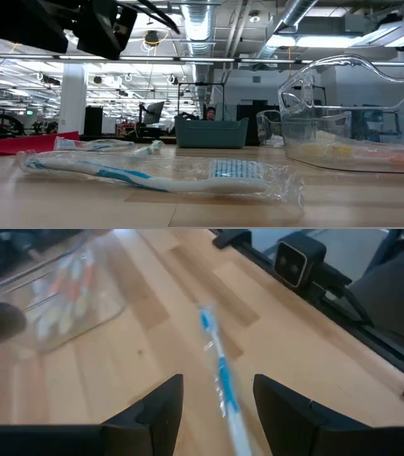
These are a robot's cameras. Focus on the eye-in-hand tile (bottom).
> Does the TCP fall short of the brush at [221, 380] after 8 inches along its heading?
no
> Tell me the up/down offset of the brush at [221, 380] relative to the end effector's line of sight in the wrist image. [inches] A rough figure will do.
down: 2
